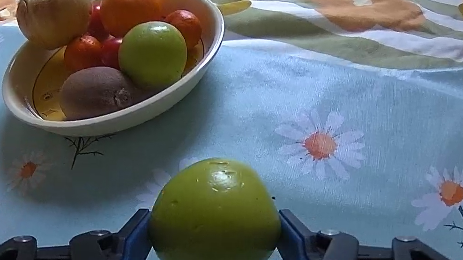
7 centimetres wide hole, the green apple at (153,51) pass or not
Yes
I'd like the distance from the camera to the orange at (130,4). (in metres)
About 0.293 metres
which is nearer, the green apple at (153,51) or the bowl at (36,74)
The green apple
